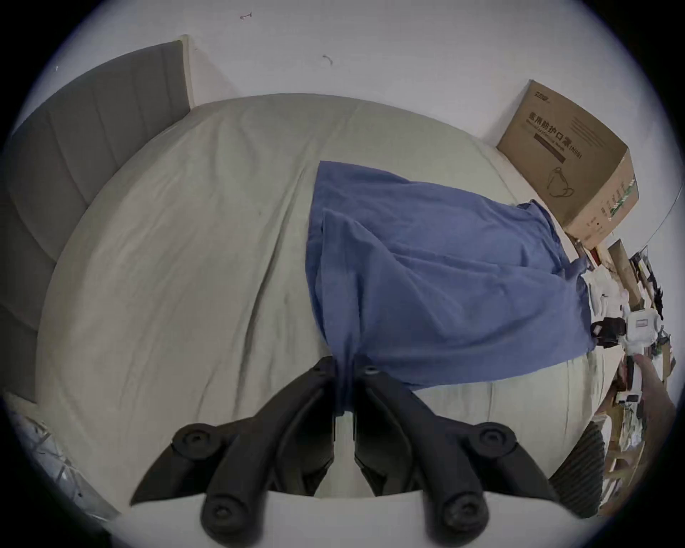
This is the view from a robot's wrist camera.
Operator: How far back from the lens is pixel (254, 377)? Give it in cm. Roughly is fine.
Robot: The depth is 14 cm.
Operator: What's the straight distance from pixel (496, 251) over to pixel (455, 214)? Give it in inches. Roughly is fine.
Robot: Roughly 3 in in a straight line.
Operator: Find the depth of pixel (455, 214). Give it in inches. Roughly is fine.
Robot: Close to 11 in.
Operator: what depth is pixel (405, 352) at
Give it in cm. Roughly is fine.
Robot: It's roughly 16 cm from the lens.
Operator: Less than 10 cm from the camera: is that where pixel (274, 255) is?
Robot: no
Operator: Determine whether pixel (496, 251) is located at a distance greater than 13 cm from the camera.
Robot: yes
